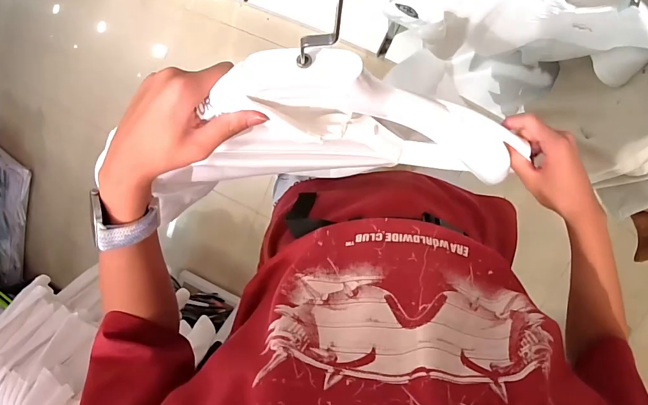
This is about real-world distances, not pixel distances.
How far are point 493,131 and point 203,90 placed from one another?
27.5 centimetres

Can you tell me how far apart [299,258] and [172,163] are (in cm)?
14.4

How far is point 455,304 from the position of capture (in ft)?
0.937

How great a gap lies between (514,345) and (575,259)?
18.0cm

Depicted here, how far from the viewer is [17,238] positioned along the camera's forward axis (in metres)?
1.697

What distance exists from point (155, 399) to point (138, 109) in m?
0.209

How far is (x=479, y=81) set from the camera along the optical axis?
3.856ft

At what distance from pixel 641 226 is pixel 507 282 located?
0.637m

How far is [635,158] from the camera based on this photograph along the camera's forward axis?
0.481 metres

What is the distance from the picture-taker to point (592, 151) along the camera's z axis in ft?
1.957

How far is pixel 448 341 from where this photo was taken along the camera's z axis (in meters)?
0.251

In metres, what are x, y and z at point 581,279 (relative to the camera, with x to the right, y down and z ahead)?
(0.279, 0.088, 0.356)

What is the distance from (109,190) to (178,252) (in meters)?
1.371

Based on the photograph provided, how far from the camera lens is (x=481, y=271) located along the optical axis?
33.7 cm

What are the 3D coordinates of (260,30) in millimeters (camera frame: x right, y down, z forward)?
(-246, -645, 1364)

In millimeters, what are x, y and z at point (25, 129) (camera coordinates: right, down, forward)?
(-1585, -367, 1600)

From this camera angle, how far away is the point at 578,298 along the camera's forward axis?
364mm

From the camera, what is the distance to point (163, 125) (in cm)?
26.0
